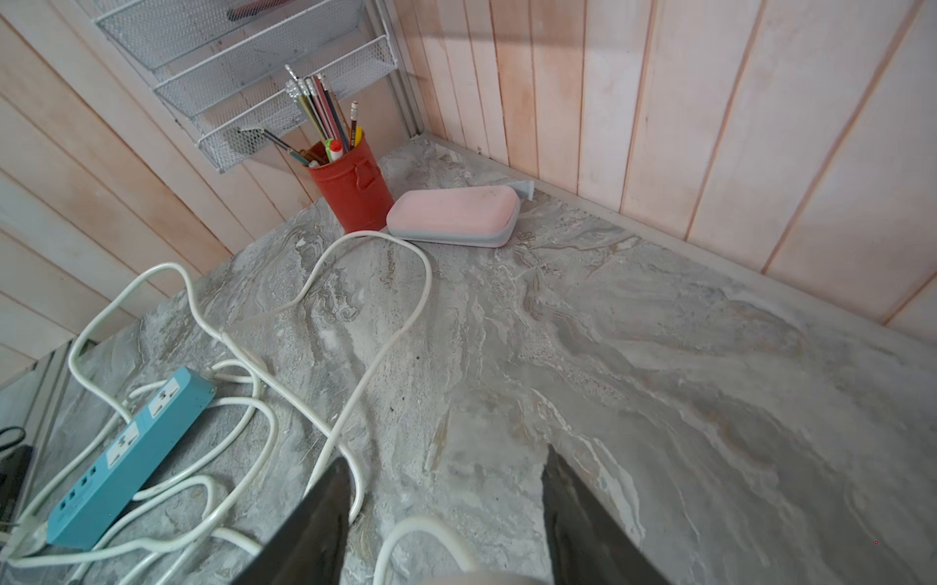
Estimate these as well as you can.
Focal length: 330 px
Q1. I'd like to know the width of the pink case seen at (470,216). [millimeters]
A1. 69mm

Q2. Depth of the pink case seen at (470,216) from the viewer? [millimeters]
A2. 389mm

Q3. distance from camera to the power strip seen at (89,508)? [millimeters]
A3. 300mm

